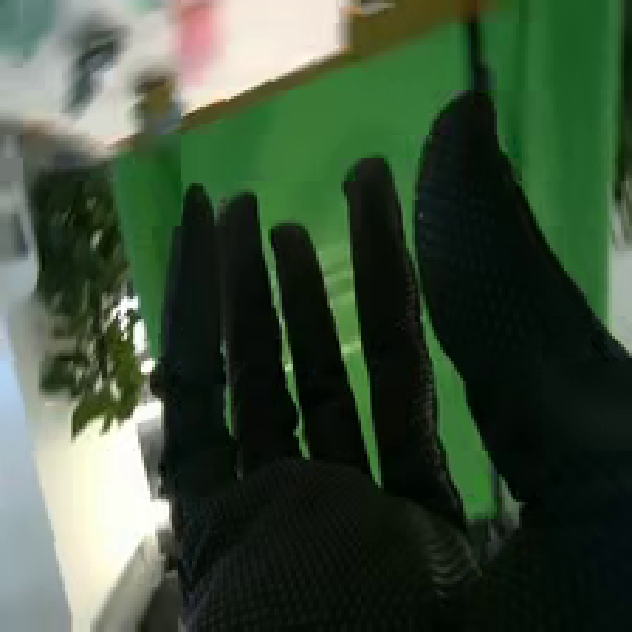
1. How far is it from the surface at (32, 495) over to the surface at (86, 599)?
approximately 0.70 metres
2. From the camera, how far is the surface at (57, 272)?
approximately 2.58 metres
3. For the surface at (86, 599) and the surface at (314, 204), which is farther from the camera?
the surface at (86, 599)
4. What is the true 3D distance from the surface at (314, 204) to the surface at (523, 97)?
approximately 0.85 metres
